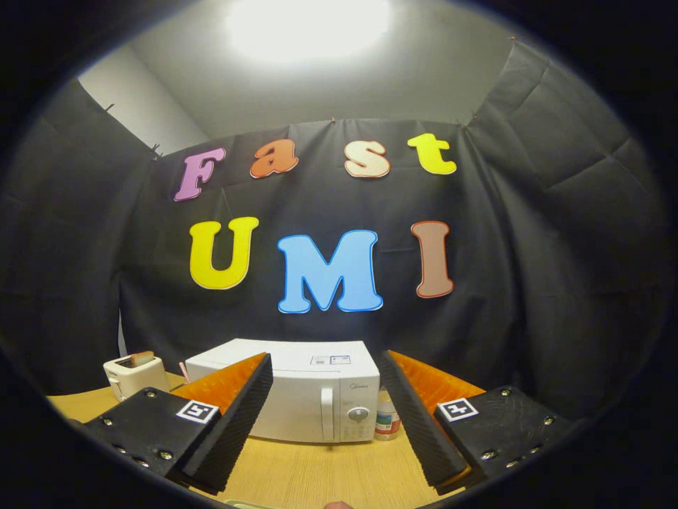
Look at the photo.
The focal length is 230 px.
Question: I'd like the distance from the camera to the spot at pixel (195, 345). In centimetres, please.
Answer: 70.9cm

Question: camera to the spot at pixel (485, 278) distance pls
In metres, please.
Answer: 0.680m

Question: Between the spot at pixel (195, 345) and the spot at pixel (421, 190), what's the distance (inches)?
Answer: 43.7in

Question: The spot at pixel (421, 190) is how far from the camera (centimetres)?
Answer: 80.5cm

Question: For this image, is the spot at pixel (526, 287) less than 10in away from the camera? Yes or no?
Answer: no

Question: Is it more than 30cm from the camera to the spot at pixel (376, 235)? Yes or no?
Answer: yes

